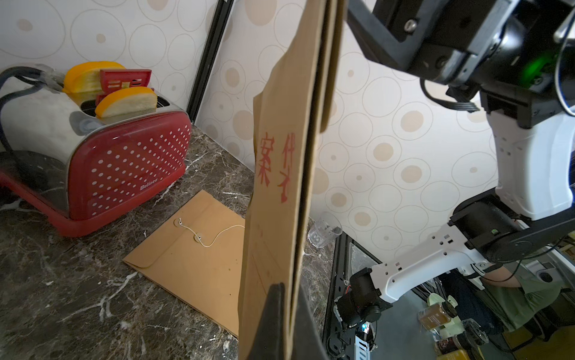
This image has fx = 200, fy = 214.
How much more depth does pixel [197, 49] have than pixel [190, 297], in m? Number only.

0.291

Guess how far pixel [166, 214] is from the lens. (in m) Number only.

0.462

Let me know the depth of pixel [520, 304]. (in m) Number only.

1.182

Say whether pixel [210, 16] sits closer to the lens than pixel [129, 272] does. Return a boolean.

false

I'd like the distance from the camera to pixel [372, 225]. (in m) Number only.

0.759

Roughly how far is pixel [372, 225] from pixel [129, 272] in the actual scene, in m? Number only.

0.728

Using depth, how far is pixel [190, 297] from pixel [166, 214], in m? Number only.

0.184

